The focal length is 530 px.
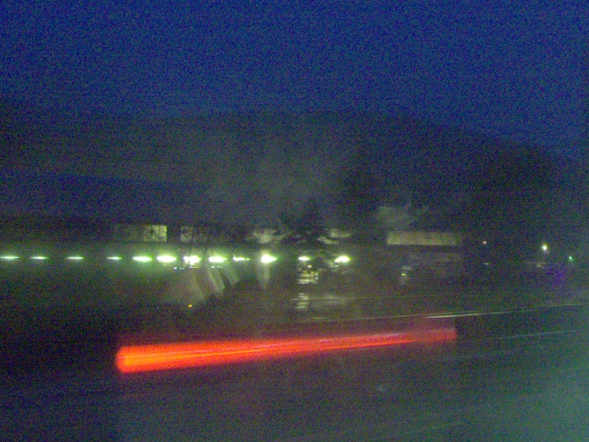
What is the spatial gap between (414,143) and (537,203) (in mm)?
61084

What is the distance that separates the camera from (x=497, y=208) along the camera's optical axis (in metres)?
56.3

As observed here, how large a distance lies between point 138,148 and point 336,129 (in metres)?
0.85

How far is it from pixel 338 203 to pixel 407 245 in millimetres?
401

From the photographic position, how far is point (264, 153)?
2.35 m

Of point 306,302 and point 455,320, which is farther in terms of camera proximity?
point 455,320

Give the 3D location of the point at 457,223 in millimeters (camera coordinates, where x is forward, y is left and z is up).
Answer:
(2542, -793, -10)

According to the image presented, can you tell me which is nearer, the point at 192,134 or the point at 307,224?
the point at 192,134

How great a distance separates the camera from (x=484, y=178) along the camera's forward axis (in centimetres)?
5811

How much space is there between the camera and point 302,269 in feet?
7.37

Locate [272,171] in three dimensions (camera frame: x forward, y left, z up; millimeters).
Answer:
(2329, 90, 203)

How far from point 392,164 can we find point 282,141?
59 centimetres

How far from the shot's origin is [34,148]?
1963mm

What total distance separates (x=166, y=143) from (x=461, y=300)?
147 centimetres

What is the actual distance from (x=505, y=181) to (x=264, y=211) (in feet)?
194

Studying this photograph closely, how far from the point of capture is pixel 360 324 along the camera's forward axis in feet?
7.84

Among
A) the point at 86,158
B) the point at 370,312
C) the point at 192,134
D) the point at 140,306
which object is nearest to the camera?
the point at 140,306

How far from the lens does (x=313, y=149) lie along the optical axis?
2382 mm

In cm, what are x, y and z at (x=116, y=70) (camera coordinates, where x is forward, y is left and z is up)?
(198, 62, 50)

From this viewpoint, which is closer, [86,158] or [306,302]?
[86,158]

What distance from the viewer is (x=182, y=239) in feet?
6.88

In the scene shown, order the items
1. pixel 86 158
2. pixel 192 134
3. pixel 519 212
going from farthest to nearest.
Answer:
pixel 519 212, pixel 192 134, pixel 86 158

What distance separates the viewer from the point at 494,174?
57.2m
